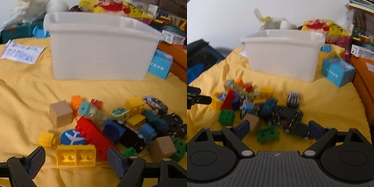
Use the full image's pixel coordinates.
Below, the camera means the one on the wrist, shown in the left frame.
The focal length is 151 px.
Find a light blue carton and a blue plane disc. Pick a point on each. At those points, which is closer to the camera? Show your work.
Light blue carton: pixel (160, 66), depth ≈ 36.8 cm
Blue plane disc: pixel (73, 138), depth ≈ 21.0 cm
Comparison: 21.0 < 36.8
Answer: blue plane disc
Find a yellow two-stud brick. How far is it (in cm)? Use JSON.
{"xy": [76, 155], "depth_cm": 17.8}
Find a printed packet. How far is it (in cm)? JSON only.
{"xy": [21, 52], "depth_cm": 38.1}
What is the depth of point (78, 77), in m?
0.323
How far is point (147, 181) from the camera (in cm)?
16.8
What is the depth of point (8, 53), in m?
0.372
